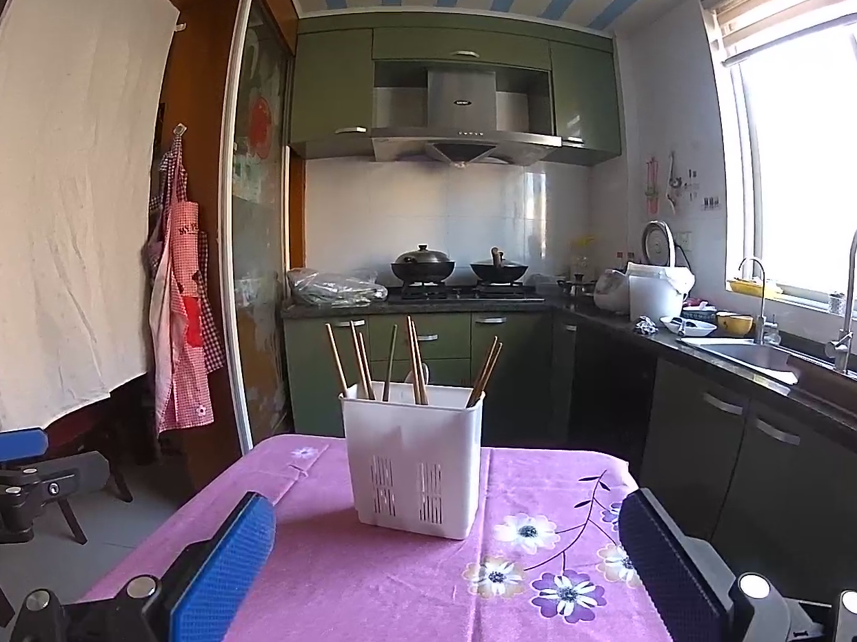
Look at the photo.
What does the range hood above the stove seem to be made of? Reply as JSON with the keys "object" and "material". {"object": "range hood", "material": "stainless steel"}
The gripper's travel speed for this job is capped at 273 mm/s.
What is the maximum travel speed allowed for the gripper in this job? The gripper's travel speed is capped at 273 mm/s.
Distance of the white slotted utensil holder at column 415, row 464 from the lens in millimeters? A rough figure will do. 427
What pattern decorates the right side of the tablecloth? Flowers on a branching stem
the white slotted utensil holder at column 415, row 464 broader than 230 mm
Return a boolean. false
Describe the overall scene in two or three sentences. This is a home kitchen with green cabinets, a dark countertop and a gas stove holding two dark pans. In the foreground, a white container with wooden chopsticks stands on a table covered by a pinkish-purple cloth. Aprons hang on the left, and a bright window lights the sink on the right.
